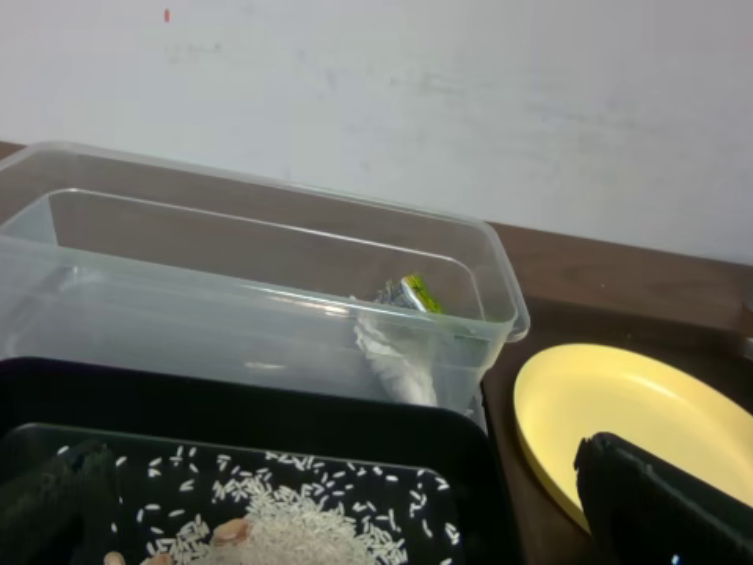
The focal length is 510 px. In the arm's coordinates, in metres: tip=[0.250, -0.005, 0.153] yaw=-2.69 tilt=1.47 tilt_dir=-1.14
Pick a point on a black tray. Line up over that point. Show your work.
Black tray: at (35, 405)
Spot straight below the gripper: below the picture
Error right in the picture ≈ -0.140 m
Error up in the picture ≈ 0.130 m
Picture right, in the arm's axes = (cos(yaw), sin(yaw)) = (cos(-2.69), sin(-2.69)) = (-0.900, -0.436)
Picture up, in the arm's axes = (-sin(yaw), cos(yaw)) = (0.436, -0.900)
Move = error right · picture right + error up · picture up = -0.140 · (-0.900, -0.436) + 0.130 · (0.436, -0.900) = (0.183, -0.056) m
Goal = tip + move = (0.250, -0.005) + (0.183, -0.056) = (0.433, -0.061) m
Length of the move = √(0.183² + (-0.056)²) = 0.191 m
Lined up to begin with (within 0.02 m)? 0.191 ≥ 0.02, so no
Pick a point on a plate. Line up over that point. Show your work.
Plate: at (593, 390)
Spot straight below the gripper: below the picture
Error right in the picture ≈ 0.215 m
Error up in the picture ≈ 0.215 m
Picture right, in the arm's axes = (cos(yaw), sin(yaw)) = (cos(-2.69), sin(-2.69)) = (-0.900, -0.436)
Picture up, in the arm's axes = (-sin(yaw), cos(yaw)) = (0.436, -0.900)
Move = error right · picture right + error up · picture up = 0.215 · (-0.900, -0.436) + 0.215 · (0.436, -0.900) = (-0.100, -0.287) m
Goal = tip + move = (0.250, -0.005) + (-0.100, -0.287) = (0.150, -0.292) m
Length of the move = √((-0.100)² + (-0.287)²) = 0.304 m
Lined up to begin with (within 0.02 m)? 0.304 ≥ 0.02, so no
